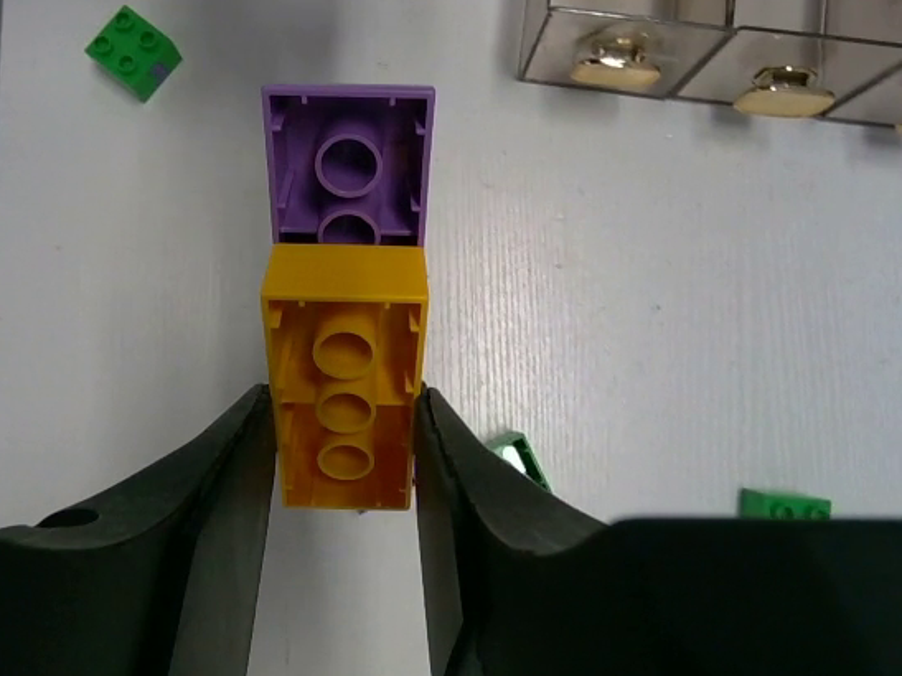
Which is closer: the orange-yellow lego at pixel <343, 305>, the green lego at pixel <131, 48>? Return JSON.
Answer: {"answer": "orange-yellow lego"}
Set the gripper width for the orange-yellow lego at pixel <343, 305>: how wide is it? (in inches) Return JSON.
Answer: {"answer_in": 1.2}
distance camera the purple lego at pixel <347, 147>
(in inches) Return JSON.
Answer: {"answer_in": 5.1}
